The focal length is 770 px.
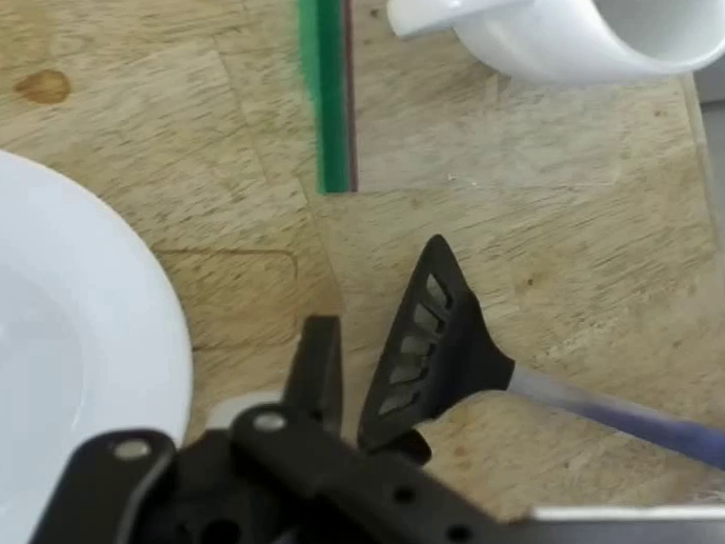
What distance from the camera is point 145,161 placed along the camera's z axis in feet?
0.967

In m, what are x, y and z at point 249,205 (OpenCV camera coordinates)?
(-0.045, -0.027, 0.314)

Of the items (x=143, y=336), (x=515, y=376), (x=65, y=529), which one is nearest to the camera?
(x=65, y=529)

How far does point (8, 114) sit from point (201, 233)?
7.9cm

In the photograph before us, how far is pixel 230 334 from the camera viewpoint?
31.6 centimetres

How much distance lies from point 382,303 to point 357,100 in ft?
0.294

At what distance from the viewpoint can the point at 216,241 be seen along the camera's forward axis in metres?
0.309

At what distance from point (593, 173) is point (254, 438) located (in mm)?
317

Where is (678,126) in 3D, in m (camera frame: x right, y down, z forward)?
(0.172, -0.079, 0.411)

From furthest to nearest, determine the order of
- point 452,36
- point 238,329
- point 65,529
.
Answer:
point 452,36
point 238,329
point 65,529

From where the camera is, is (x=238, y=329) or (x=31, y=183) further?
(x=238, y=329)

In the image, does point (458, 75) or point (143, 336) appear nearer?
point (143, 336)

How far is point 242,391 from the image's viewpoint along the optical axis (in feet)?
1.053

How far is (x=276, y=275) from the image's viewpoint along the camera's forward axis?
32.2cm

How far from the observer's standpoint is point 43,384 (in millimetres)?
282

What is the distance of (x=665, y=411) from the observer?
43.0 cm

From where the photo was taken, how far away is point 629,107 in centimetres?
39.5

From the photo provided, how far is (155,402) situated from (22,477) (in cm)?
5.1

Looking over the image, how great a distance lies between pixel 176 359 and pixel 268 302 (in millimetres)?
47

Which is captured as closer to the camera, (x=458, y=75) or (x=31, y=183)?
(x=31, y=183)

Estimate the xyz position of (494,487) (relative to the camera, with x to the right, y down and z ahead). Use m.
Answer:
(0.066, 0.108, 0.387)

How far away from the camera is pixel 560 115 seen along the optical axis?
1.234 ft

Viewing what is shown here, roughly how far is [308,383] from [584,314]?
0.295m
